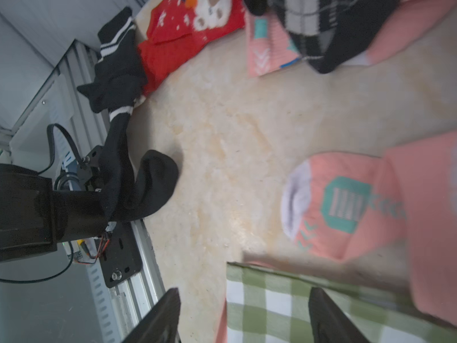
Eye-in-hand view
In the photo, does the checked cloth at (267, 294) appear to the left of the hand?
no

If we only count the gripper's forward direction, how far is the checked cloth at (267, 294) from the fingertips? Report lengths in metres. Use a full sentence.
The forward offset of the checked cloth at (267, 294) from the gripper's fingertips along the approach axis is 0.062 m.

